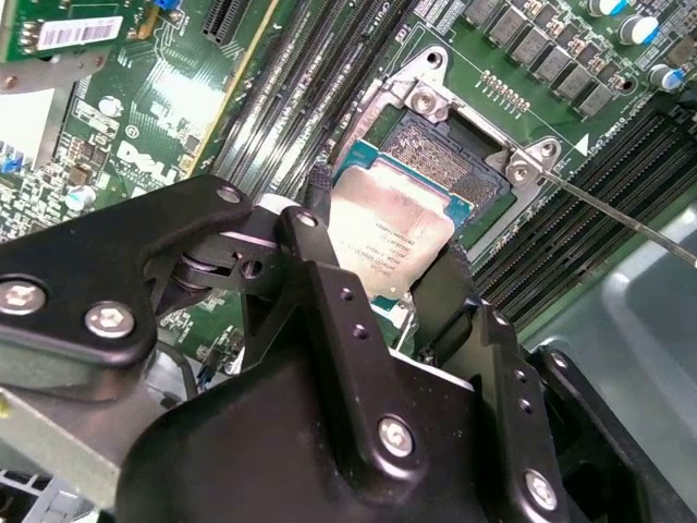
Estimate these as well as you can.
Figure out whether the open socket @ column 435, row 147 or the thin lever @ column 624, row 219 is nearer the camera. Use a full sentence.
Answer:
From the camera's viewpoint, the closer of the thin lever @ column 624, row 219 and the open socket @ column 435, row 147 is the thin lever.
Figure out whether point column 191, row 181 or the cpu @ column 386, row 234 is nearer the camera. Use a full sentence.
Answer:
From the camera's viewpoint, the closer of the cpu @ column 386, row 234 and point column 191, row 181 is point column 191, row 181.
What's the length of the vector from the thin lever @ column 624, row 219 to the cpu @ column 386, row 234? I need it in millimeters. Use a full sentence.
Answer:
From the thin lever @ column 624, row 219 to the cpu @ column 386, row 234 it is 71 millimeters.
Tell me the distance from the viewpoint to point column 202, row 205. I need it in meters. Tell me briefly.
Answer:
The depth of point column 202, row 205 is 0.095 meters.
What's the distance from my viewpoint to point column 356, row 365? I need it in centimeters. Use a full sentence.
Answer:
Seen from the camera, point column 356, row 365 lies at a depth of 7.0 centimeters.
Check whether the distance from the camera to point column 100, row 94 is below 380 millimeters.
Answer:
yep
